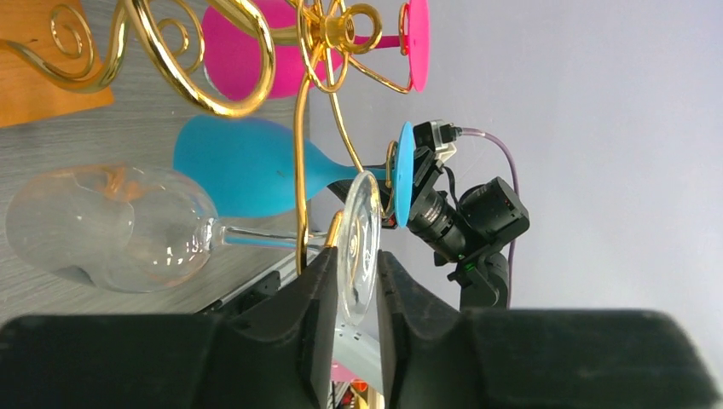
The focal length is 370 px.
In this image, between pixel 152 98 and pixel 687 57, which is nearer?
pixel 152 98

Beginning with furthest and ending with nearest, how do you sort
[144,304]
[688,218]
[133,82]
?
[688,218]
[144,304]
[133,82]

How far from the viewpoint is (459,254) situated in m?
0.468

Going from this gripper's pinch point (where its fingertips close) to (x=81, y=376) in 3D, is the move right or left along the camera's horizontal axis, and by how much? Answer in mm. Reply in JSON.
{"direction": "left", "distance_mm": 20}

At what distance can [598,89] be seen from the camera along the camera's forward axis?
2.157ft

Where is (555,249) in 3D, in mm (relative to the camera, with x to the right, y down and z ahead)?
(398, 89, 751)

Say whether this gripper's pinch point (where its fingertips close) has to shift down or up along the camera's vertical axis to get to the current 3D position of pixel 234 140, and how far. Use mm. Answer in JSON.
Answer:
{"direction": "up", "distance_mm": 66}

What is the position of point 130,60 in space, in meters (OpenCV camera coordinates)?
(-0.262, -0.165, 0.415)

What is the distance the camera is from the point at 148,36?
6.6 centimetres

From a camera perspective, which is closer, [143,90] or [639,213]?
[143,90]

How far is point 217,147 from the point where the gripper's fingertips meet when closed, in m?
0.167

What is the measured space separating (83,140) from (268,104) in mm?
337

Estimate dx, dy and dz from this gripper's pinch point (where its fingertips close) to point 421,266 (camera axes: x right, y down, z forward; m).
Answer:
(0.144, 0.123, 0.712)

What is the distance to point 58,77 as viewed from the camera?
238 millimetres

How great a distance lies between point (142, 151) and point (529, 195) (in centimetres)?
67.8

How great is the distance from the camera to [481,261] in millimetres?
455

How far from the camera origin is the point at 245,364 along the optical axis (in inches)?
1.39

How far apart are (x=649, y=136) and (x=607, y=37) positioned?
0.191 metres

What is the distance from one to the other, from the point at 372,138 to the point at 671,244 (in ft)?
2.016

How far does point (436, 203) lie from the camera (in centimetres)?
43.8

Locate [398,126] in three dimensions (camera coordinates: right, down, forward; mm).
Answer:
(81, -173, 805)

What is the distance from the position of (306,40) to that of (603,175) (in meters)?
0.710

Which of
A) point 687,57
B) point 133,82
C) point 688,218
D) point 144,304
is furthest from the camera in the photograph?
point 688,218

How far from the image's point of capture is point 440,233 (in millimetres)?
451

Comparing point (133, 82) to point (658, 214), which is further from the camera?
point (658, 214)

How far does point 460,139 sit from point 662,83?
0.347 metres

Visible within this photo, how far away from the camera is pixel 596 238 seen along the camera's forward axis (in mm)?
719
